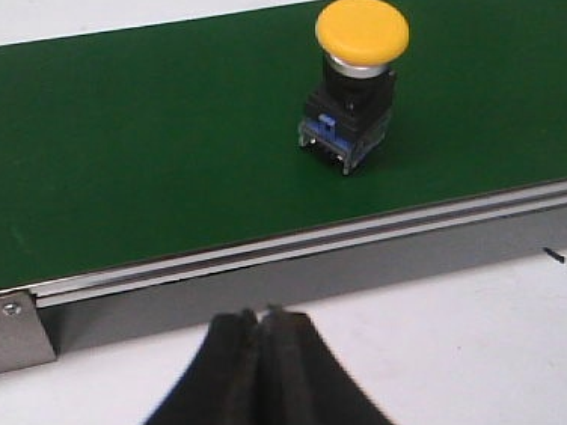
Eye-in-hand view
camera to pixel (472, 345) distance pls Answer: Approx. 15.0 inches.
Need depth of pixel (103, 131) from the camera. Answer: Approx. 14.2 inches.
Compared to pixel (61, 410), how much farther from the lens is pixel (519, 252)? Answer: Approx. 2.6 inches.
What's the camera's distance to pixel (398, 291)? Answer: Approx. 15.6 inches.
